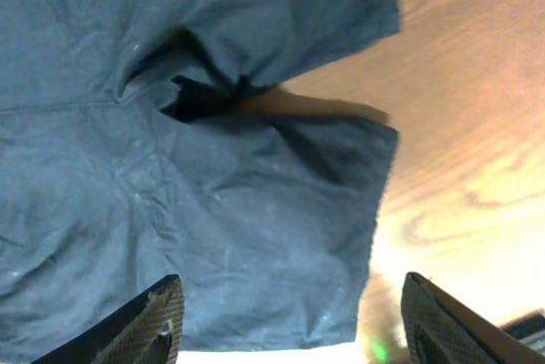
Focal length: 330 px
how far is the fabric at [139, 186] away from the gripper tips
(in centimeters)
Answer: 24.2
